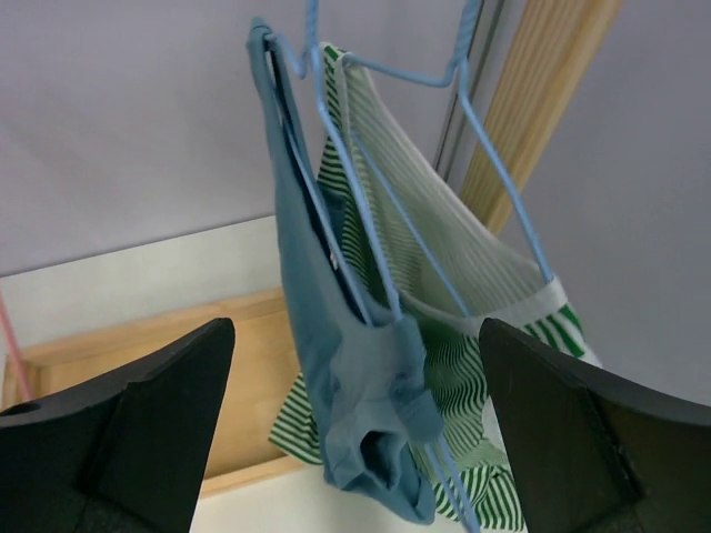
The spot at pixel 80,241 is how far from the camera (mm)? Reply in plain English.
By my estimate, the spot at pixel 80,241 is 655 millimeters from the camera.
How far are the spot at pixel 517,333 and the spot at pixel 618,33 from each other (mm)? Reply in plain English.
The spot at pixel 517,333 and the spot at pixel 618,33 are 348 millimeters apart.
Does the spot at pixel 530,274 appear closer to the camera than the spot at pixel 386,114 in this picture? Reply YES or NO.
YES
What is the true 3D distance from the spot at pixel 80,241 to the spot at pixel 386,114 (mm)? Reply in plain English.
Going straight from the spot at pixel 80,241 to the spot at pixel 386,114 covers 576 millimeters.
